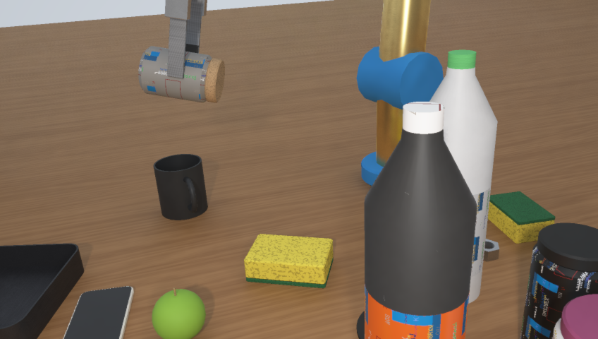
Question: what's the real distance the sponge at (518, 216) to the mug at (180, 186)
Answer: About 54.8 cm

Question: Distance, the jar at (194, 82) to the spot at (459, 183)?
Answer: About 42.2 cm

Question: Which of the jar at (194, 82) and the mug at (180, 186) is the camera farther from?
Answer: The mug

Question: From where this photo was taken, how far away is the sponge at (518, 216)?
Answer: About 77.1 cm

